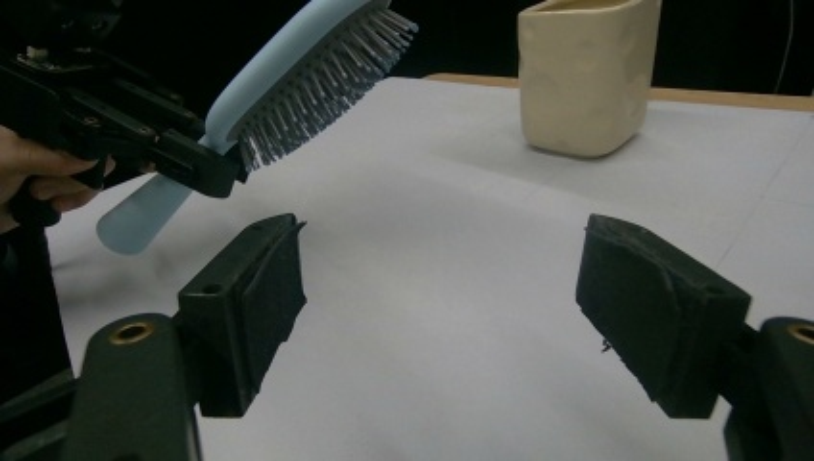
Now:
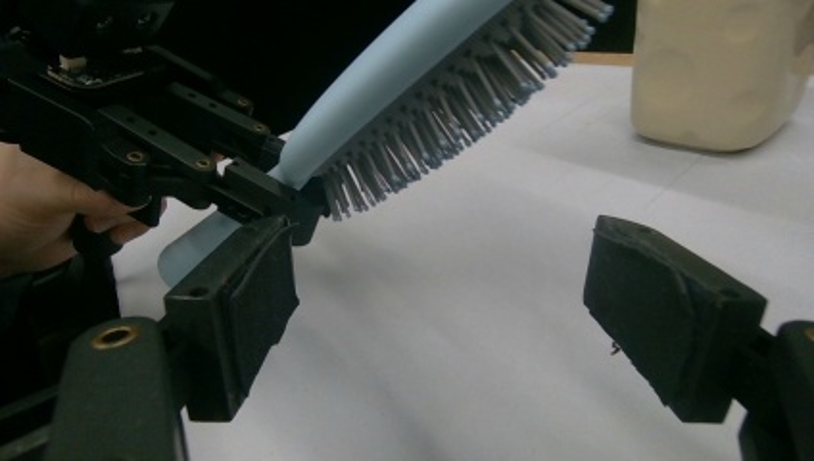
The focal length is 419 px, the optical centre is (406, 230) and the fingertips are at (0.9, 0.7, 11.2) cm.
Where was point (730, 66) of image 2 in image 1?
[583, 89]
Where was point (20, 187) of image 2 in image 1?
out of view
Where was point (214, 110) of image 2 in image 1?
[151, 99]
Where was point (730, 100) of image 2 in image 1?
[586, 116]
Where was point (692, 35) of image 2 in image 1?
[555, 64]
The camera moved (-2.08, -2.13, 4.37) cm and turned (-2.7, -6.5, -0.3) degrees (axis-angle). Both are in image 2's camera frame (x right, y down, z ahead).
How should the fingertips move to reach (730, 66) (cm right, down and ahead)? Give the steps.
In image 1: (583, 89)
Lens distortion: small
With the camera's turn undone = (583, 89) rotated by (2.7, 6.5, 0.3) degrees = (647, 59)
Parallax in x = 647 - 730 = -83 px
Pixels from centre = 647 - 406 = 241 px
Depth = (focal length × move right - pixels from centre × move ahead) / parallax = (419 × (-2.08) - 241 × 4.37) / (-83) = (-871.52 - 1053.17) / (-83) = -1924.69 / (-83) = 23.2 cm
Right of the camera ≈ 18.2 cm
Down from the camera ≈ -9.1 cm
From the fingertips = (right, down, depth) - fingertips = (18.2, -9.1, 23.2) - (0.9, 0.7, 11.2) = (17.3, -9.8, 12.0) cm
Would the fingertips close on that exact spot? no
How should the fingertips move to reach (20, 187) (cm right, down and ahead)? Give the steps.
In image 1: out of view, so can't triangulate
Depth by eye ≈ 17.0 cm
Right of the camera = (x - centre x) × depth / focal length = (20 - 406) × 17.0 / 419 = -15.7 cm
Down from the camera = (y - centre y) × depth / focal length = (187 - 230) × 17.0 / 419 = -1.7 cm
From the fingertips = (right, down, depth) - fingertips = (-15.7, -1.7, 17.0) - (0.9, 0.7, 11.2) = (-16.6, -2.4, 5.8) cm
Would the fingertips close on that exact spot? no
